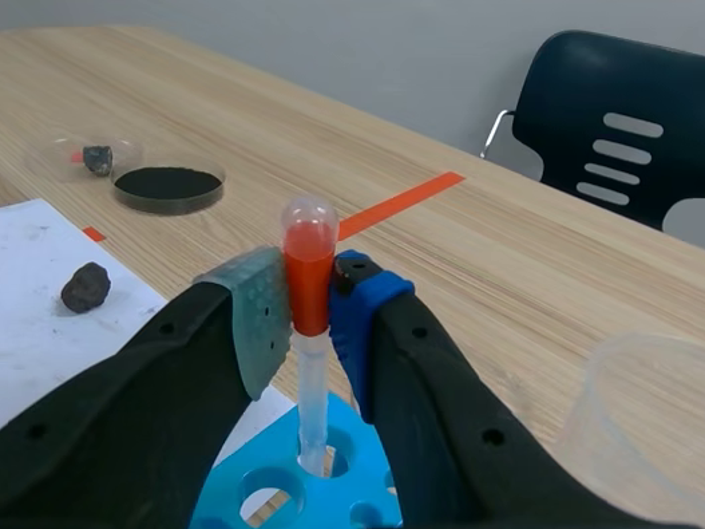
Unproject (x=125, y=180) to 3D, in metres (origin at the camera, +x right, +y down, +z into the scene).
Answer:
(-0.186, -0.069, 0.429)

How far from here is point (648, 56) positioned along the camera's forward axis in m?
0.955

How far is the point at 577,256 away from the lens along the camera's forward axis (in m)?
0.429

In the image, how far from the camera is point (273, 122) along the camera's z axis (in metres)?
0.582

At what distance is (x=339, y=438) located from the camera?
0.541ft

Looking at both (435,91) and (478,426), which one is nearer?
(478,426)

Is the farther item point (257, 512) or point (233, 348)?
point (257, 512)

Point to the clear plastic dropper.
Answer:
[307,253]

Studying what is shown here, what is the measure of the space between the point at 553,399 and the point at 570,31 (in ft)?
3.069

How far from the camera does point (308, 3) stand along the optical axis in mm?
1088

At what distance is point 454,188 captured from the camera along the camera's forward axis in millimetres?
507

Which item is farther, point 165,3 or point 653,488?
point 165,3

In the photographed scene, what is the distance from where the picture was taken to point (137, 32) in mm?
819

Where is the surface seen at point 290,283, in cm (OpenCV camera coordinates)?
(-1.4, 0.4, 12.0)

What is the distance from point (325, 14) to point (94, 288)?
0.970 m

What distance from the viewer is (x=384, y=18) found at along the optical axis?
1084mm

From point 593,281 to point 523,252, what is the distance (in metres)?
0.057

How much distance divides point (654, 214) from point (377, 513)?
114.1 centimetres
